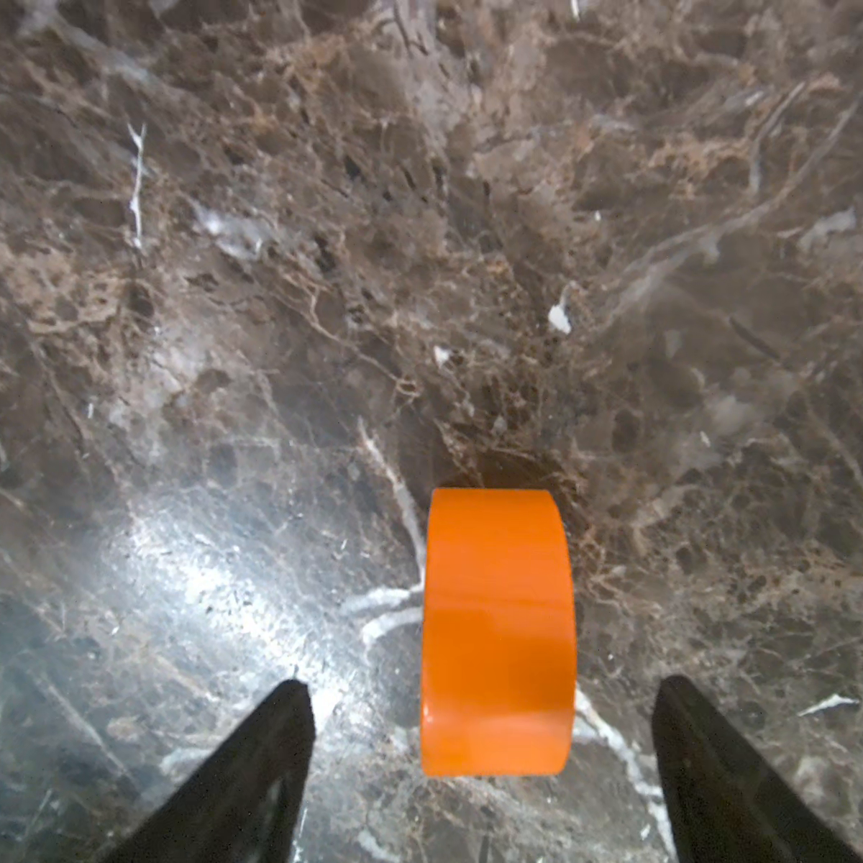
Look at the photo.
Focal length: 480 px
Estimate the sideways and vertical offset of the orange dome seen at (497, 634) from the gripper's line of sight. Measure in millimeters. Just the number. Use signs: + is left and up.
[-2, 11]
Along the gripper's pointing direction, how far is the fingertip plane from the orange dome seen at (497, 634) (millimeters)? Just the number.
7
